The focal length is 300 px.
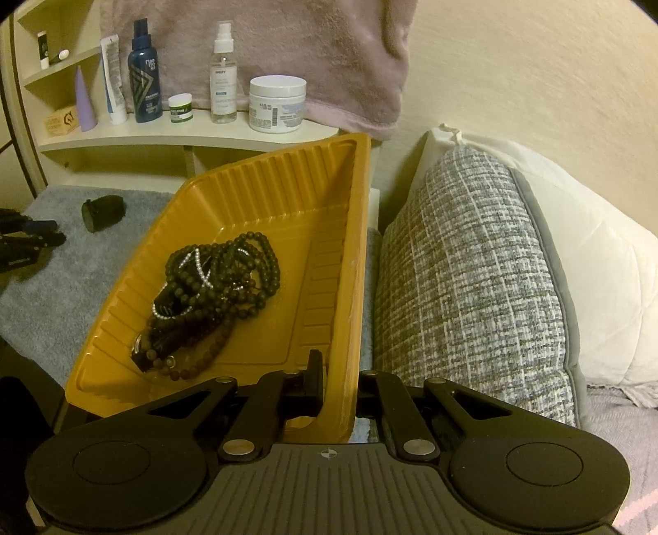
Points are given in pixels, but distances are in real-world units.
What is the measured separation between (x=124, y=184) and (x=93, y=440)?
1.574 ft

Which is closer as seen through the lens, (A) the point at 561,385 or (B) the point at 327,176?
(A) the point at 561,385

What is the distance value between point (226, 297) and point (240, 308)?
0.047 feet

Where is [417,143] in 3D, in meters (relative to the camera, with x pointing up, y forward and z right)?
(0.201, 0.391, 0.127)

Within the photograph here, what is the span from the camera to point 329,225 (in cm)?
26.3

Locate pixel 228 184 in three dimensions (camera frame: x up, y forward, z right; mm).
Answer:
(99, 282, -99)

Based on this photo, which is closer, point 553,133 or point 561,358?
point 561,358

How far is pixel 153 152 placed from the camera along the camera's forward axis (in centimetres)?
41.0

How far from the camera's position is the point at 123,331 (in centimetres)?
18.6

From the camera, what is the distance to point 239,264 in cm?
25.3

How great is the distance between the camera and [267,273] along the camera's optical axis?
0.25m

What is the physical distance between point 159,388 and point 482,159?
324mm

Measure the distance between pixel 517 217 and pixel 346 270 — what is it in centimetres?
15.0

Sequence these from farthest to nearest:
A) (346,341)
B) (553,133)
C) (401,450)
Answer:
(553,133) > (346,341) > (401,450)

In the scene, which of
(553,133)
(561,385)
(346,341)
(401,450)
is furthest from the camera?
(553,133)

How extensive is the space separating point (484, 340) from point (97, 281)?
36.5 centimetres

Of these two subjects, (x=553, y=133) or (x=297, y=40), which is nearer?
(x=297, y=40)

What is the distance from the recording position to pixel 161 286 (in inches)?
9.04

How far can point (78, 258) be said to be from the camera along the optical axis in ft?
0.93

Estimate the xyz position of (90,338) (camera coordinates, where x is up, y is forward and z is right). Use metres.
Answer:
(-0.035, 0.157, -0.157)

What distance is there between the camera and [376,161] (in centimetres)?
41.7

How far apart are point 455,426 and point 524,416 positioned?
0.064 ft

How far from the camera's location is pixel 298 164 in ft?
0.88
